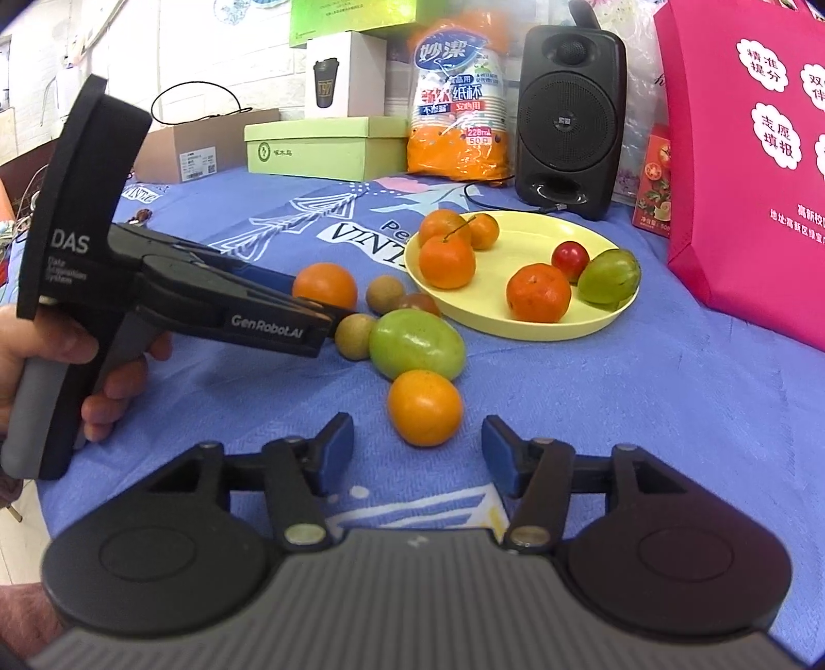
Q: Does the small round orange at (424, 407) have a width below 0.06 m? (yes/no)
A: yes
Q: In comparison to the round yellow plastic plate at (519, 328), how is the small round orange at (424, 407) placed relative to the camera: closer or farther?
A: closer
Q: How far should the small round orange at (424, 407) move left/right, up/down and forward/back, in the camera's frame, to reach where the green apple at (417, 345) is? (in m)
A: left: 0.003 m, up: 0.024 m, forward: 0.030 m
